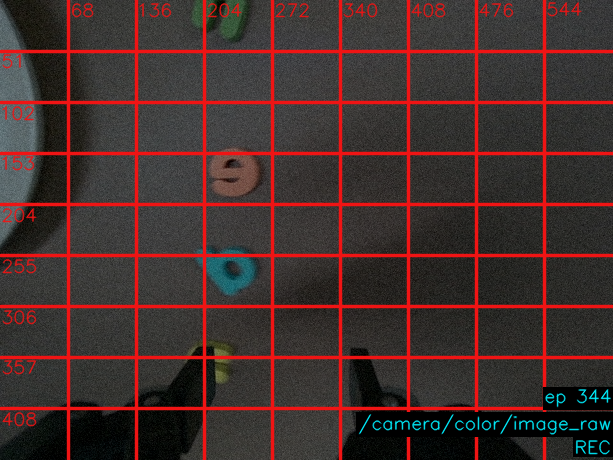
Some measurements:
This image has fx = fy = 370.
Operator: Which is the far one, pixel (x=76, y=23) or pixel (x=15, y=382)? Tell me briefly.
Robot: Pixel (x=15, y=382), I'd say.
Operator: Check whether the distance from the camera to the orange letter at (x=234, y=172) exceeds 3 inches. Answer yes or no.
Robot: yes
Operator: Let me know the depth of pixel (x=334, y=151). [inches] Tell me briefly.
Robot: I'd estimate 8.0 inches.
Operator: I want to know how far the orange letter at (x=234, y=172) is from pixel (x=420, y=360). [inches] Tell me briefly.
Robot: It comes to 6.3 inches.
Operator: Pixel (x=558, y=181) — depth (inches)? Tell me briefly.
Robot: Depth: 8.0 inches.
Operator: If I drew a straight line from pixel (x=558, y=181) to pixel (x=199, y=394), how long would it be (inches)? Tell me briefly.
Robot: Roughly 8.3 inches.
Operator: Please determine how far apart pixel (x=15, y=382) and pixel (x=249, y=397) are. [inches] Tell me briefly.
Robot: Best guess: 5.9 inches.
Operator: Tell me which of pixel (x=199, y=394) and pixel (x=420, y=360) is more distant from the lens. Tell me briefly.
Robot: Looks like pixel (x=420, y=360).
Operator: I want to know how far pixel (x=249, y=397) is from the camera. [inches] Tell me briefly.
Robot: That's 9.3 inches.
